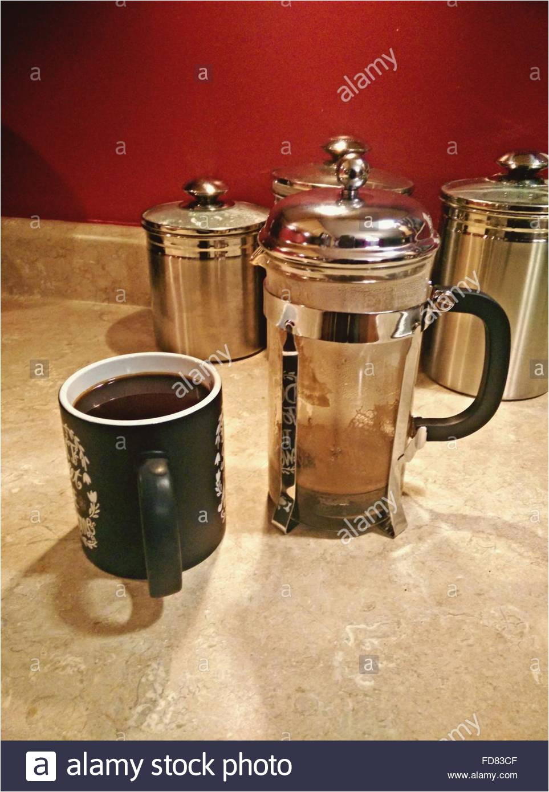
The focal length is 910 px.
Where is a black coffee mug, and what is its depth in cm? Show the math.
Position in the image: (147, 473)
Opposite edges: (140, 355), (157, 595)
Span in the image = sqrt((157 - 140)**2 + (595 - 355)**2) = 241 px
Actual span ~ 13.2 cm
Depth = focal length * actual span / span in the image = 910 * 13.2 / 241 = 49.8 cm
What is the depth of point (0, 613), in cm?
51.3
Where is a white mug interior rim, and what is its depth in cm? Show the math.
Position in the image: (138, 367)
Opposite edges: (59, 390), (218, 374)
Span in the image = sqrt((218 - 59)**2 + (390 - 374)**2) = 160 px
Actual span ~ 9.4 cm
Depth = focal length * actual span / span in the image = 910 * 9.4 / 160 = 53.5 cm
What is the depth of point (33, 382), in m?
0.78
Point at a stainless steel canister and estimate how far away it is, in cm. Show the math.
Position in the image: (496, 270)
Opposite edges: (504, 398), (506, 154)
Span in the image = sqrt((506 - 504)**2 + (398 - 154)**2) = 244 px
Actual span ~ 19.7 cm
Depth = focal length * actual span / span in the image = 910 * 19.7 / 244 = 73.5 cm
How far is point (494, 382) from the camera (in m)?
0.55
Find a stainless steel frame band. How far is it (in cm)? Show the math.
Position in the image: (342, 322)
Opposite edges: (264, 314), (420, 328)
Span in the image = sqrt((420 - 264)**2 + (328 - 314)**2) = 157 px
Actual span ~ 8.7 cm
Depth = focal length * actual span / span in the image = 910 * 8.7 / 157 = 50.4 cm
